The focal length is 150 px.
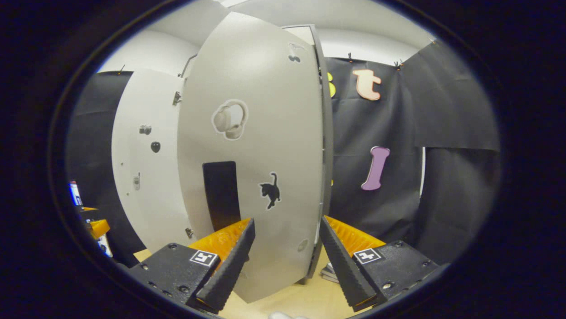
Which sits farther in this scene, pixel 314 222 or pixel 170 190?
pixel 170 190

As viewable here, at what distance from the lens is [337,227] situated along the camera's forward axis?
0.117 metres

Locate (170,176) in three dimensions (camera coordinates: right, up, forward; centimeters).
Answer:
(-38.8, -6.3, 38.5)

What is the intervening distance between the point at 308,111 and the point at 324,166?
12.6cm

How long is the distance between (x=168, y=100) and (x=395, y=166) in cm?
113.7

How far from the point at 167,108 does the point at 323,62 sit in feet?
1.634

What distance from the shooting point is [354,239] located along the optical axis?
9.0 centimetres

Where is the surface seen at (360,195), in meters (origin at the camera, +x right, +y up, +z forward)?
(0.459, -0.235, 0.744)

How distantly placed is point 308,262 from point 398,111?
970mm

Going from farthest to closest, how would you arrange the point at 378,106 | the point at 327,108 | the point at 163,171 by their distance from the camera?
the point at 378,106 → the point at 163,171 → the point at 327,108

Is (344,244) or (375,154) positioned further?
(375,154)

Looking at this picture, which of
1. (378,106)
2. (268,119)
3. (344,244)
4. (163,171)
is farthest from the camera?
(378,106)

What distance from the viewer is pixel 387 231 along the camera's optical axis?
673 mm

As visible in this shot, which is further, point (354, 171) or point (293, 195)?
point (354, 171)

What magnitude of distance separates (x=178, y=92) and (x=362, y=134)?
909 millimetres

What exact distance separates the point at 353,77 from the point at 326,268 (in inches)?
45.95

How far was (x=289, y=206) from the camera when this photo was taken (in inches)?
9.27

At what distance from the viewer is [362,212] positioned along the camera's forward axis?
2.446ft

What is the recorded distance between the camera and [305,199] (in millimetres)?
258

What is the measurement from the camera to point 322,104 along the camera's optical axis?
27.0 cm

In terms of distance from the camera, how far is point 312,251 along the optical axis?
30.3 cm

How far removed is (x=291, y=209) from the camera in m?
0.239

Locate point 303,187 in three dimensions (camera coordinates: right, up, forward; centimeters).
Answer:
(3.6, -5.6, 25.2)
